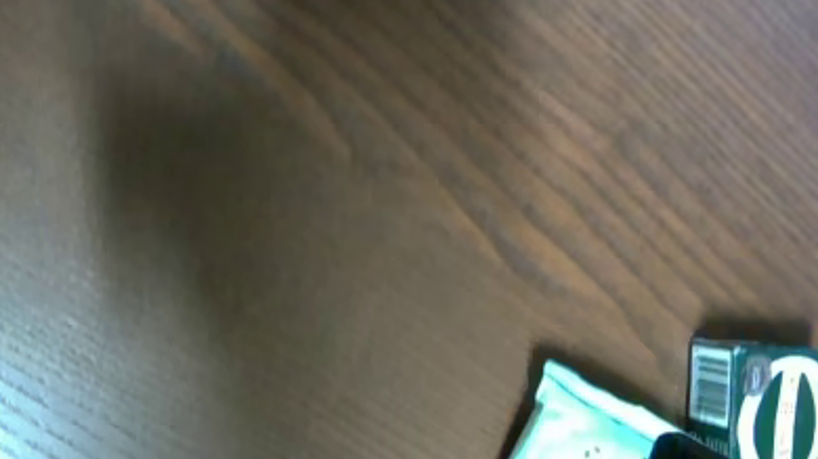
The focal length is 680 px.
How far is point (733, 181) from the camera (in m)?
0.295
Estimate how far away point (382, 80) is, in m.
0.250
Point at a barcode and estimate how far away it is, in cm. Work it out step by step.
Pixel: (712, 359)
Opposite edges: (708, 421), (711, 348)
Span in the image = sqrt((711 - 708)**2 + (421 - 348)**2) = 73 px
Actual span ~ 3.0 cm
Depth = focal length * actual span / span in the image = 680 * 3.0 / 73 = 27.9 cm
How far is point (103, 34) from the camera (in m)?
0.223
